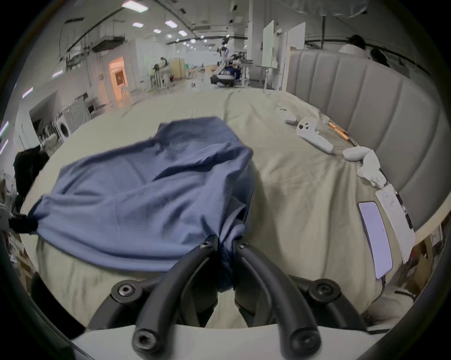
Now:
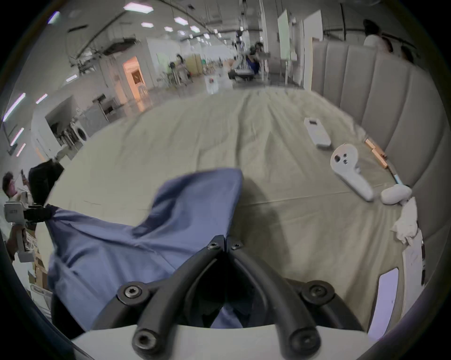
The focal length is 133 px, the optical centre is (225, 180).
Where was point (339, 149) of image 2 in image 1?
[302, 121]
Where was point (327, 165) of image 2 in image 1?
[294, 133]
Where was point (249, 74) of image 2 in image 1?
[230, 79]
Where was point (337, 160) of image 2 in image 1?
[300, 128]
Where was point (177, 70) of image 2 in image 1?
[160, 73]
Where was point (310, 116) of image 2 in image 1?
[282, 106]
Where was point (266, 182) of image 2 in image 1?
[247, 138]
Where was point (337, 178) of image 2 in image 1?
[302, 140]
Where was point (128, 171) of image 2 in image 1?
[129, 140]
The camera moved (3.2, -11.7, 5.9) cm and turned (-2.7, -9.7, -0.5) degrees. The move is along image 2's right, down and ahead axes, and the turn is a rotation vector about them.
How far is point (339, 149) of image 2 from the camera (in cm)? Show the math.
Match in image 1: (302, 121)
Lens distortion: too large to triangulate
Depth ≈ 21.1 cm
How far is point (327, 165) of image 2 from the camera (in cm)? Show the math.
Match in image 1: (294, 133)
Lens distortion: too large to triangulate
Depth ≈ 23.3 cm
